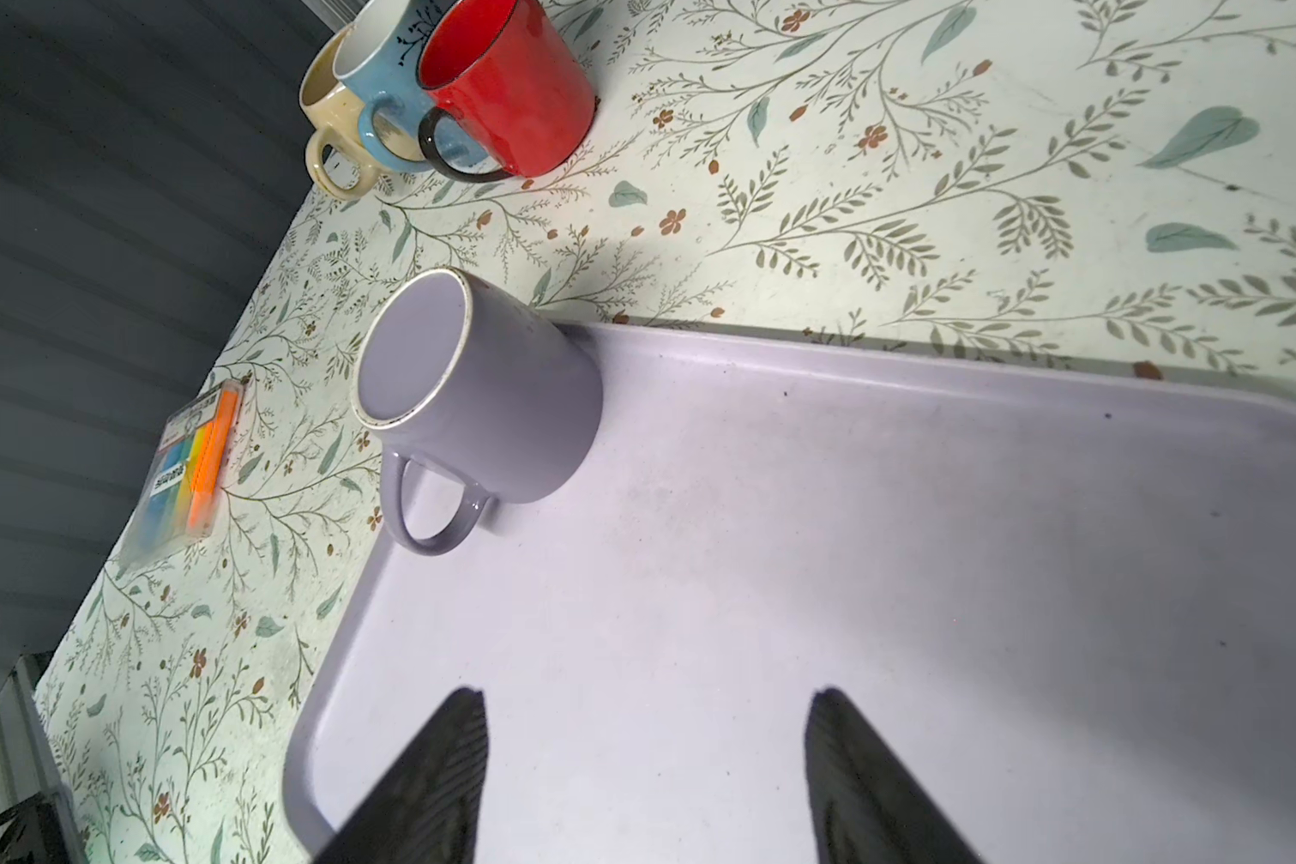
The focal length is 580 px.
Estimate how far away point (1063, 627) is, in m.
0.169
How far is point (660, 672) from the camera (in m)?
0.227
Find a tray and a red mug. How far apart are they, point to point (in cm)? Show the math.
Tray: pixel (1102, 583), depth ≈ 16.9 cm
Red mug: pixel (502, 78), depth ≈ 34.3 cm
Gap in the image plane ≈ 31.5 cm
Depth gap = 34.3 - 16.9 = 17.4 cm
Total distance = sqrt(gap in the image plane^2 + depth gap^2) = sqrt(31.5^2 + 17.4^2) = 36.0 cm
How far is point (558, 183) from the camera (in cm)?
39.5
